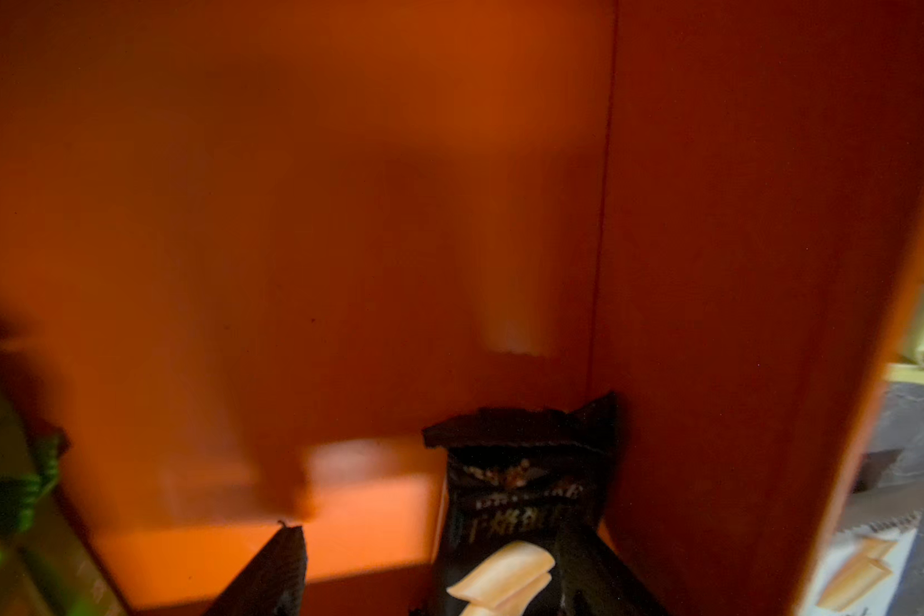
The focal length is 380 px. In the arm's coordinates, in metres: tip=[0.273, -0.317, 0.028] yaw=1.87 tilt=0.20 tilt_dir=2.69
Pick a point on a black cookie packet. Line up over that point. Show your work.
Black cookie packet: at (504, 521)
Going straight down, the gripper lands at: (433, 543)
Gap right in the picture ≈ 0.017 m
Gap up in the picture ≈ 0.008 m
Picture right, in the arm's axes = (cos(yaw), sin(yaw)) = (cos(1.87), sin(1.87)) = (-0.295, 0.956)
Picture up, in the arm's axes = (-sin(yaw), cos(yaw)) = (-0.956, -0.295)
Move = gap right × picture right + gap up × picture up = 0.017 × (-0.295, 0.956) + 0.008 × (-0.956, -0.295) = (-0.013, 0.014) m
New position = tip + move = (0.273, -0.317) + (-0.013, 0.014) = (0.260, -0.303) m
Distance to move = √((-0.013)² + 0.014²) = 0.019 m
Lined up before moving (within 0.02 m)? 0.019 < 0.02, so yes
